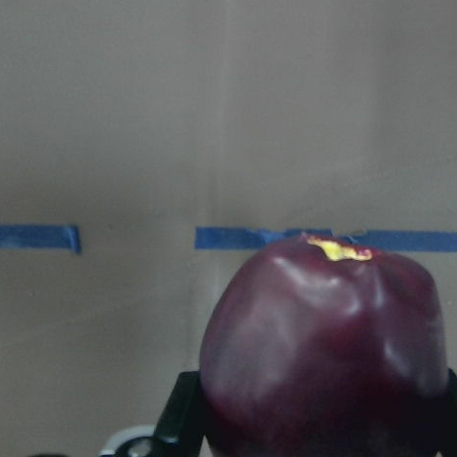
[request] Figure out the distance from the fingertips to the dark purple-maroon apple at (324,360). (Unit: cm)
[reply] Close to 3.6 centimeters.
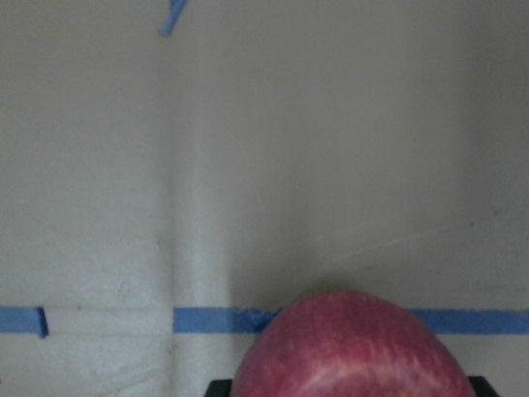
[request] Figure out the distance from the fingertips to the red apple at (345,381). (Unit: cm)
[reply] Close to 3.9 centimeters.
